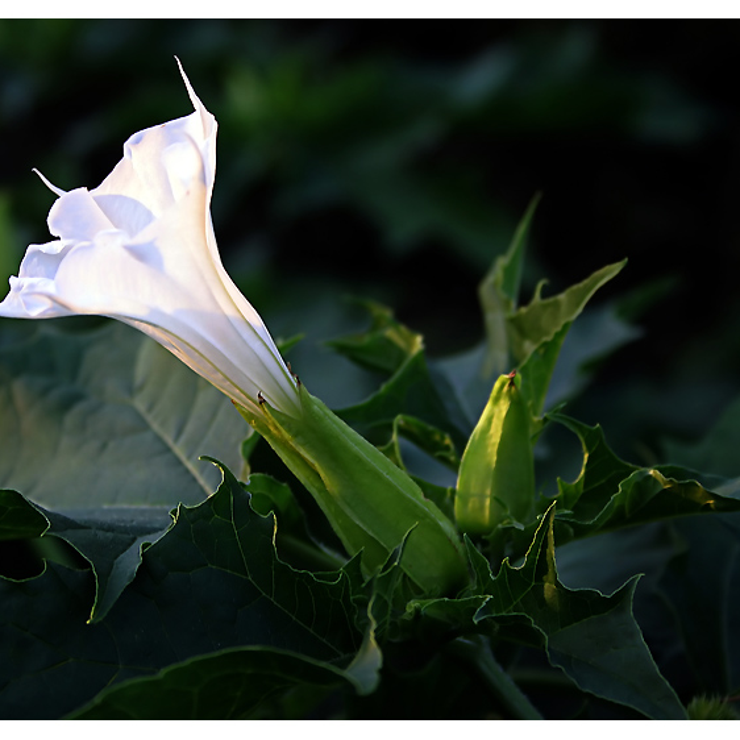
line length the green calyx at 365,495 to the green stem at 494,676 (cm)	3.5
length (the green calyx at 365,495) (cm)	3.9
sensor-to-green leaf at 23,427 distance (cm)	25.6
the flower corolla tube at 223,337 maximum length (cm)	8.0
